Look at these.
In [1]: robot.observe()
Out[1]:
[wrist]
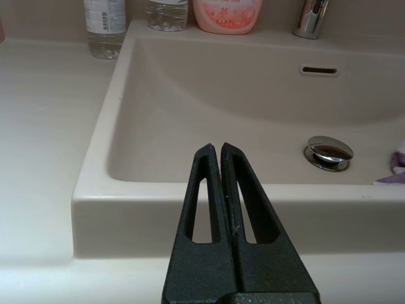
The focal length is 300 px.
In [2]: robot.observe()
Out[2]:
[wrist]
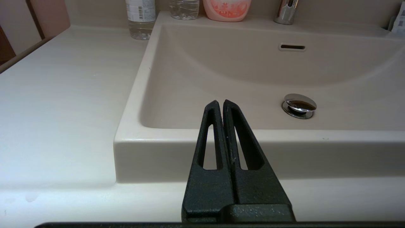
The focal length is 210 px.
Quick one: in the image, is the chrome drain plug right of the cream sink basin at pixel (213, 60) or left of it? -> right
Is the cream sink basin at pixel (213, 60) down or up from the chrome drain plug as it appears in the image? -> up
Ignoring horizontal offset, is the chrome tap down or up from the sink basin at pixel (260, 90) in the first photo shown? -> up
